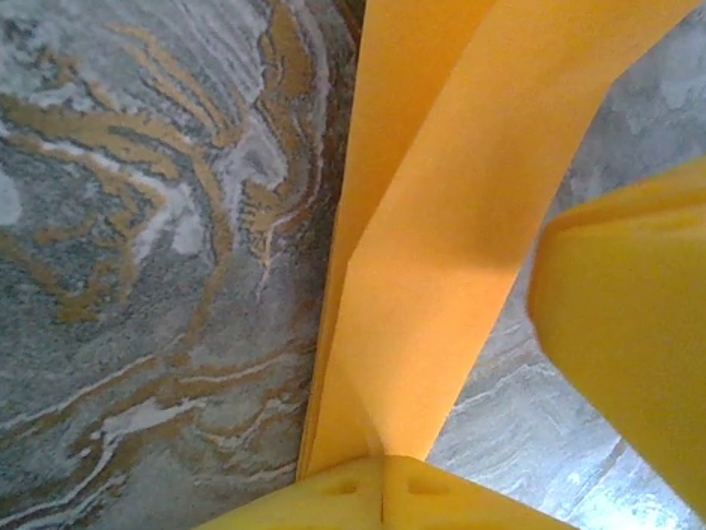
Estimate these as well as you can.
From the lens, the point at <141, 511> is about 71mm away.
Seen from the camera, the point at <636, 487> lies at a depth of 154mm.
In camera coordinates, the point at <197, 230> has a depth of 66mm.
